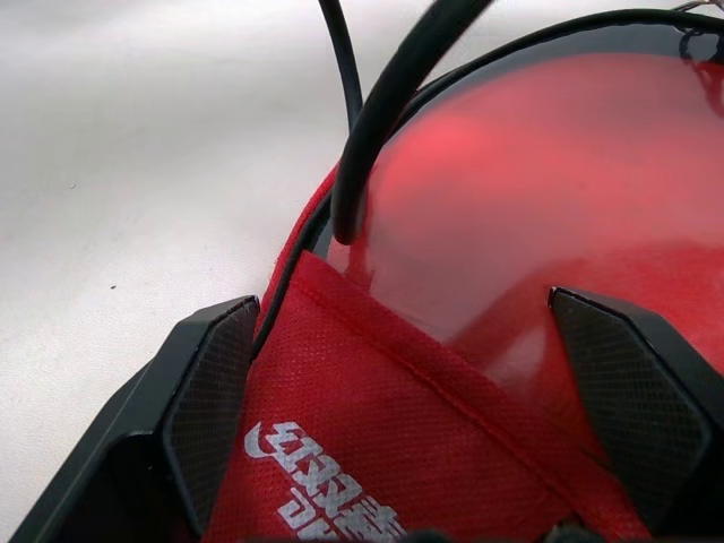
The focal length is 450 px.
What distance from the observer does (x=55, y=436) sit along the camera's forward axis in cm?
11.8

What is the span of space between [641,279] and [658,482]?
51mm

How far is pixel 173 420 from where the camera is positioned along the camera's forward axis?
0.062 metres

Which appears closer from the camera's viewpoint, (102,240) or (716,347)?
(716,347)

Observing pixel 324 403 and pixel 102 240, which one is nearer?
pixel 324 403

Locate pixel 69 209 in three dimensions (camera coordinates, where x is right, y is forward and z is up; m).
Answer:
(-0.107, 0.165, 0.023)

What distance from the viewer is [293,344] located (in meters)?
0.099

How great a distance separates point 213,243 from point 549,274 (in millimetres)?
103

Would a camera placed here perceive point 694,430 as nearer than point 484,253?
Yes

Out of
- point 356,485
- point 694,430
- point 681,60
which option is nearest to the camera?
point 694,430

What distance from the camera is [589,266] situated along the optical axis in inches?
4.17

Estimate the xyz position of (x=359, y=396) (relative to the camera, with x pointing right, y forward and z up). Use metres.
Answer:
(0.001, 0.093, -0.026)

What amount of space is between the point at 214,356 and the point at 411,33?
6.1 centimetres

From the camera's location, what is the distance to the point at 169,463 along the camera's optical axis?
61 mm

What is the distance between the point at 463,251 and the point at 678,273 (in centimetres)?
4.9

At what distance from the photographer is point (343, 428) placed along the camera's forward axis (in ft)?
0.297

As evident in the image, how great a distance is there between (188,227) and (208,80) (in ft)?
0.276

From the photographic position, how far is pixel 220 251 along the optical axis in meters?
0.145

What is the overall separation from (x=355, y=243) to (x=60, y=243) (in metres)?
0.113

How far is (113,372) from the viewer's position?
4.96 inches

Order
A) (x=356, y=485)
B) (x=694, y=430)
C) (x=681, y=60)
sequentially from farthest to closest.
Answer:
(x=681, y=60), (x=356, y=485), (x=694, y=430)

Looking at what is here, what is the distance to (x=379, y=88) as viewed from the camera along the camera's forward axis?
7.3cm

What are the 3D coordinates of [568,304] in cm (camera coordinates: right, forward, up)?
(4.5, 9.3, -0.7)
